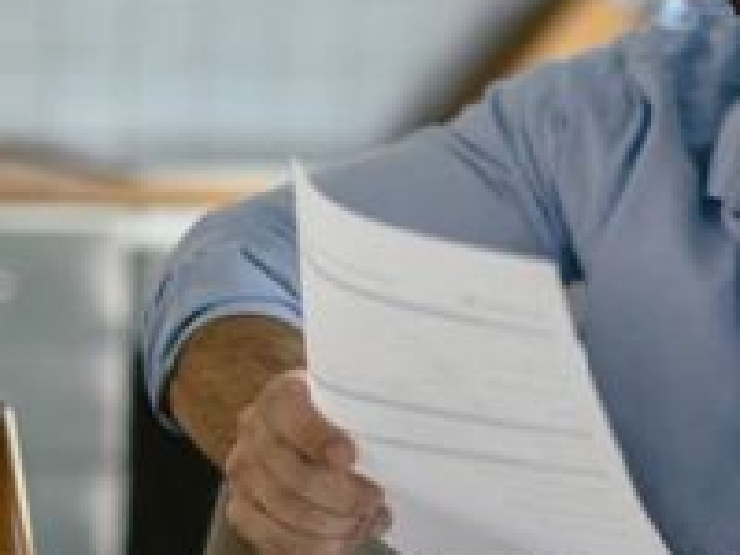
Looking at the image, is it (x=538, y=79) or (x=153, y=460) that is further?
(x=153, y=460)

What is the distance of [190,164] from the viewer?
4372 mm

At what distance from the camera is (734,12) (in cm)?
208

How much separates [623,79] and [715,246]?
159mm

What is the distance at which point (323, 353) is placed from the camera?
160 centimetres

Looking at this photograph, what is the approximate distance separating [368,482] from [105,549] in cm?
230

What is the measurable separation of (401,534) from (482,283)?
10.6 inches

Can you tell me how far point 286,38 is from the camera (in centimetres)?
449

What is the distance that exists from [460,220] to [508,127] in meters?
0.08

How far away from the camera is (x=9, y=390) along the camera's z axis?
378cm

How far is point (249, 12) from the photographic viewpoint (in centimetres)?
447

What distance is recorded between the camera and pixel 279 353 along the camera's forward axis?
1974mm

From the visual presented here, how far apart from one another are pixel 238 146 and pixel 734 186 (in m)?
2.48

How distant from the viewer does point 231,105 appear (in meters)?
4.48

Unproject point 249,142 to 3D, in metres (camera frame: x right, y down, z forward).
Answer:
(-0.18, -0.20, 4.49)

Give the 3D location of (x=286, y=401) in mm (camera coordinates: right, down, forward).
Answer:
(-45, 68, 1665)

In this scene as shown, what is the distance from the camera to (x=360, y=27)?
4535mm

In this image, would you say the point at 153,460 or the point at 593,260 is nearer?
the point at 593,260

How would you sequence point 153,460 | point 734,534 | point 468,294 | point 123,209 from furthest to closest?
point 123,209 > point 153,460 > point 734,534 > point 468,294

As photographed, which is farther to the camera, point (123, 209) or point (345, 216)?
point (123, 209)

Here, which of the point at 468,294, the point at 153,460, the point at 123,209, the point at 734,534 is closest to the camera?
the point at 468,294

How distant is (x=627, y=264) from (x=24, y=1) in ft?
7.83

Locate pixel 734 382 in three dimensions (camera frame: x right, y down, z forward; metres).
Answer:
(0.25, 0.07, 2.03)
